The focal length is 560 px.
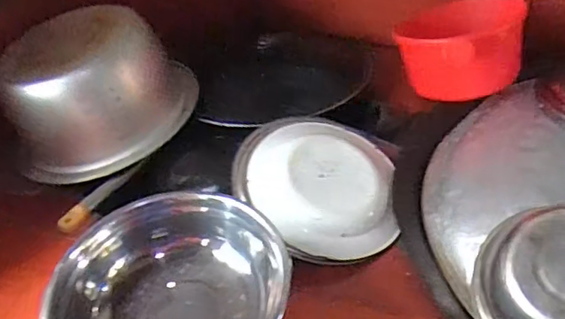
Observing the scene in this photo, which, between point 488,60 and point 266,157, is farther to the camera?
point 488,60

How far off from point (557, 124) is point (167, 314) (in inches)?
22.84

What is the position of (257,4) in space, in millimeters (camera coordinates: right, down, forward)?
(-44, -270, 978)

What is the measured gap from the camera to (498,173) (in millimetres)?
738

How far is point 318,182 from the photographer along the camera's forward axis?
70.9 cm

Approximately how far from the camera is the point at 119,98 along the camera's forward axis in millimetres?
760

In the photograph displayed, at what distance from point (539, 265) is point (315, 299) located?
0.246 metres

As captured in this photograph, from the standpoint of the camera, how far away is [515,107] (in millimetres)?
845

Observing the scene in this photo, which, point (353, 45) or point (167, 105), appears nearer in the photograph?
point (167, 105)

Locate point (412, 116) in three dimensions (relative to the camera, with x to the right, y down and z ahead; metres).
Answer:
(0.210, -0.070, 0.913)

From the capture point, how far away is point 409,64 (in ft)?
3.003

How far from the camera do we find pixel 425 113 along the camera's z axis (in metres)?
0.905

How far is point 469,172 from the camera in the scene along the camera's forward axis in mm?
758

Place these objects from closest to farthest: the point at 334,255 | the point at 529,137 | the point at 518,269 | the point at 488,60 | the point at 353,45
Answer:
the point at 518,269 → the point at 334,255 → the point at 529,137 → the point at 488,60 → the point at 353,45

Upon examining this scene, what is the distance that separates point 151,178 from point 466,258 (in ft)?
1.426

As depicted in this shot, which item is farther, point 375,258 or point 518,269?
point 375,258

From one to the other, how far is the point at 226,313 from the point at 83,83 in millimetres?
392

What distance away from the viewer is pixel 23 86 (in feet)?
2.470

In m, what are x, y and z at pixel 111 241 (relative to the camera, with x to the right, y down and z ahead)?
(-0.170, 0.081, 0.560)

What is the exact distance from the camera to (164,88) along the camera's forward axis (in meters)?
0.836

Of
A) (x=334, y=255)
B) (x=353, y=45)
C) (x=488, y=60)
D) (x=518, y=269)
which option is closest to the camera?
(x=518, y=269)

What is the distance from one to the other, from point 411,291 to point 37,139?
526mm

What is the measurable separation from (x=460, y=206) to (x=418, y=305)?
155 millimetres
